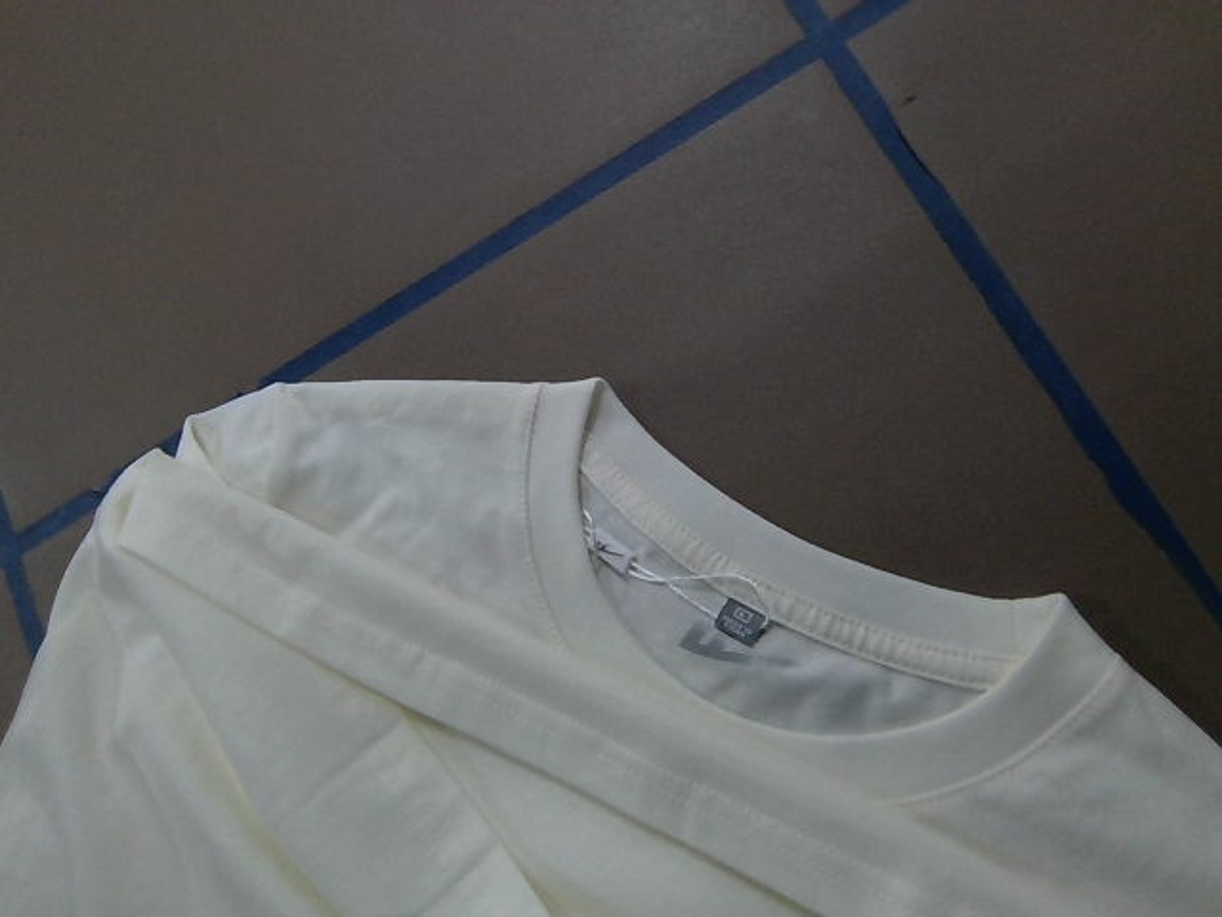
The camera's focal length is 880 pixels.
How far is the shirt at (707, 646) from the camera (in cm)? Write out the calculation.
Actual size: about 38.3 cm
Endpoints: (42, 646), (1108, 646)
Apparent size = 1108 - 42 = 1066 px
Depth = focal length * actual size / apparent size = 880 * 38.3 / 1066 = 31.6 cm
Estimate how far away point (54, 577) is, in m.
0.365
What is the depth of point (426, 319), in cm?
34.3
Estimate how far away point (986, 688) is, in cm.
27.4
